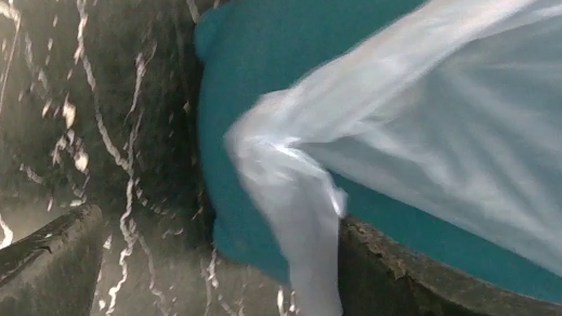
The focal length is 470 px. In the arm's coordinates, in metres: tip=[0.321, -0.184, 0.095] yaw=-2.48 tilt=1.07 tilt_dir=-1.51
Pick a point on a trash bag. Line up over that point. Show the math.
Trash bag: at (499, 112)
Spot straight below the gripper: (211, 214)
Error right in the picture ≈ 0.044 m
Error up in the picture ≈ 0.033 m
Picture right, in the arm's axes = (cos(yaw), sin(yaw)) = (cos(-2.48), sin(-2.48)) = (-0.789, -0.614)
Picture up, in the arm's axes = (-sin(yaw), cos(yaw)) = (0.614, -0.789)
Move = error right · picture right + error up · picture up = 0.044 · (-0.789, -0.614) + 0.033 · (0.614, -0.789) = (-0.014, -0.053) m
Target = tip + move = (0.321, -0.184) + (-0.014, -0.053) = (0.307, -0.237) m
Length of the move = √((-0.014)² + (-0.053)²) = 0.055 m
Already lined up (within 0.02 m)? 0.055 ≥ 0.02, so no
